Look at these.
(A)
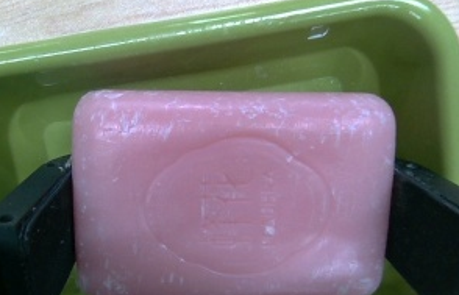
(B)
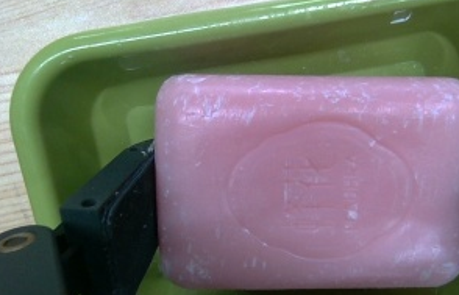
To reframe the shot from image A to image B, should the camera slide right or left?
Left.

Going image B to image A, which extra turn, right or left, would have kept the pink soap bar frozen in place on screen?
Left.

